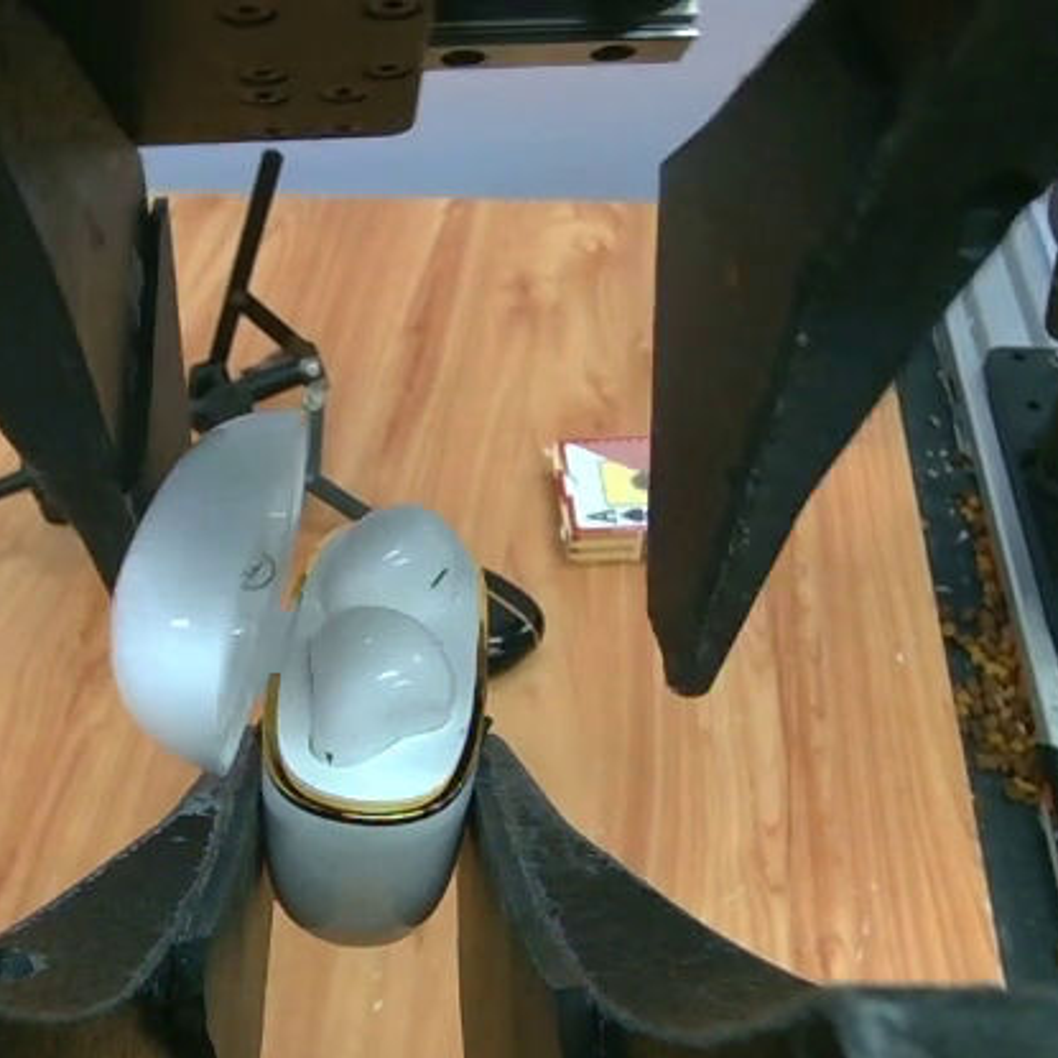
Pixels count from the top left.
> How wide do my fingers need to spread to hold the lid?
1.8 cm
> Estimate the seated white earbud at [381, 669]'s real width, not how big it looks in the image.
1.5 cm
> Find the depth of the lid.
10.5 cm
